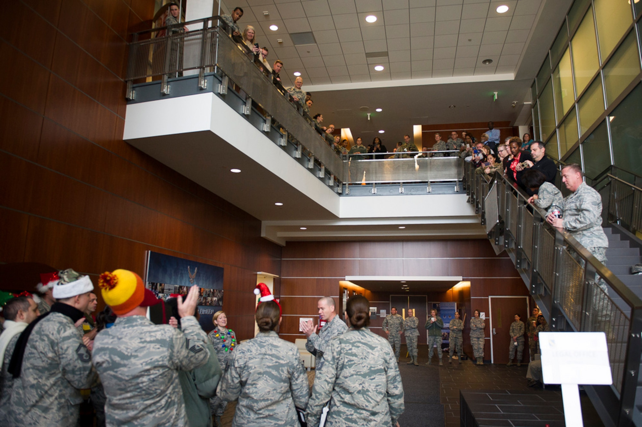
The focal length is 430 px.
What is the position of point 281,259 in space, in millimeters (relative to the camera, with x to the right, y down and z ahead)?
(-1307, 1517, 14219)

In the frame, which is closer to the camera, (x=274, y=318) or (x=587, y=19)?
(x=274, y=318)

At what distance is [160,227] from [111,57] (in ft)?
8.96

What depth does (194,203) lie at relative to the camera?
28.3 ft

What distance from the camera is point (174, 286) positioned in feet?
25.2

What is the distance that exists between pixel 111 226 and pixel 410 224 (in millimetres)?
7889

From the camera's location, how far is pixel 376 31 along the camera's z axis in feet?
36.0

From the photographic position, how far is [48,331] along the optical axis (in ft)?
8.69

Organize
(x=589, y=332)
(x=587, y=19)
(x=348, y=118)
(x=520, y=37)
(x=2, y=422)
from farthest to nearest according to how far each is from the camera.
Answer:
(x=348, y=118), (x=520, y=37), (x=587, y=19), (x=2, y=422), (x=589, y=332)

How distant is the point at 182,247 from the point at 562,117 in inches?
359

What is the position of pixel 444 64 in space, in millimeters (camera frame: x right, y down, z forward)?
(3495, -4211, 12281)

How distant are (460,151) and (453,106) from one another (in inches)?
164

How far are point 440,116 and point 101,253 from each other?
12.7m

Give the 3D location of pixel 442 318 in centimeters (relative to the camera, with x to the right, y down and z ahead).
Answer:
(591, 509, 2111)

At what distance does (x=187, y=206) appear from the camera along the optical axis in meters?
8.34

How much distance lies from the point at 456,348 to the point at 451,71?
839cm

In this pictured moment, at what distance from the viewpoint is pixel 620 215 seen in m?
6.85

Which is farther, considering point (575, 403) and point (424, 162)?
point (424, 162)

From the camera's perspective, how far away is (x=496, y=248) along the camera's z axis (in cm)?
733

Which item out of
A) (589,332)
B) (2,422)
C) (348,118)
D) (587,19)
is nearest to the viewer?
(589,332)

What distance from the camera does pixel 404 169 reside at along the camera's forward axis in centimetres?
1133

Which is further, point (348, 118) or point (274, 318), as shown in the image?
point (348, 118)

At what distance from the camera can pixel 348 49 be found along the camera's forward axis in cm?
1174
